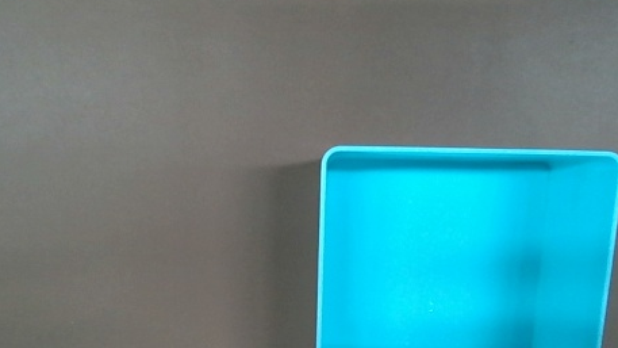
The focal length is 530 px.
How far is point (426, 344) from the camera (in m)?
0.54
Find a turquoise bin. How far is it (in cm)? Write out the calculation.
Location: (464, 259)
Edge pixels: (317, 323), (601, 332)
Size in pixels = sqrt((601 - 317)^2 + (332 - 323)^2) = 284 px
Real size ≈ 25.5 cm
Depth = focal length * real size / size in pixels = 530 * 25.5 / 284 = 47.6 cm
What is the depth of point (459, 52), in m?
0.49
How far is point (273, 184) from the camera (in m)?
0.52
